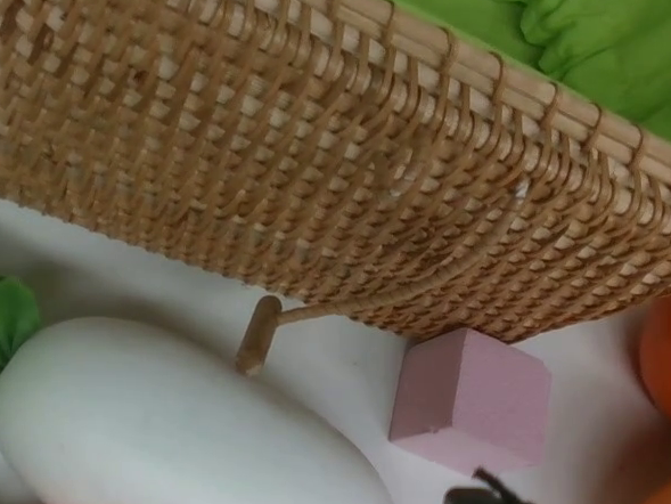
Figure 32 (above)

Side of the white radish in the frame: left.
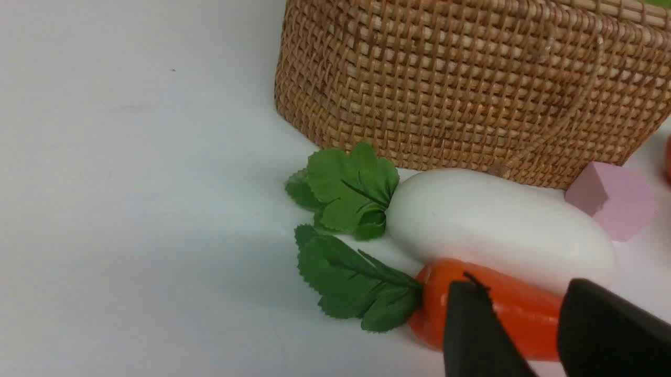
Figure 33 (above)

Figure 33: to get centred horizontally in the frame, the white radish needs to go left.
